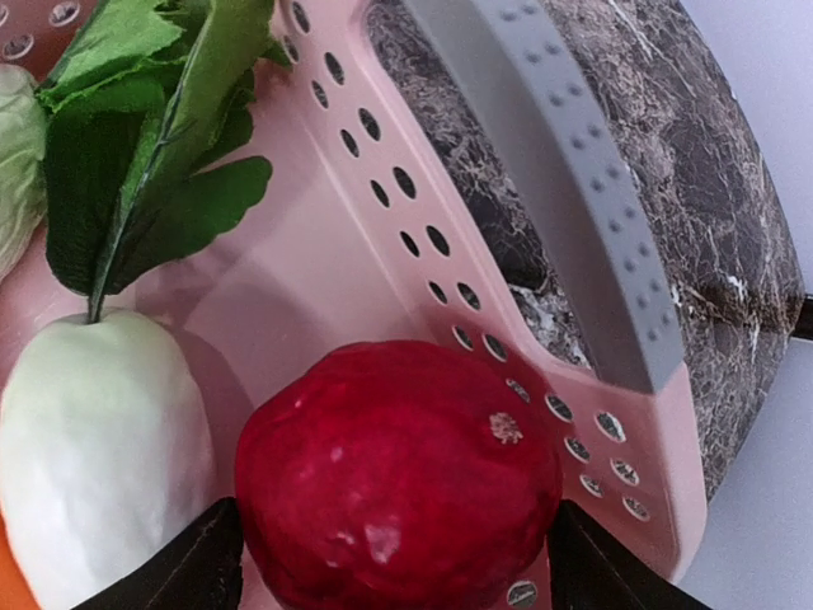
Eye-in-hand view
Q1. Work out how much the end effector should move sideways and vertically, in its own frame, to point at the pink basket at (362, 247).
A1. 0.010 m to the left; 0.049 m up.

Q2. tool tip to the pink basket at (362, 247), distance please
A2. 0.076 m.

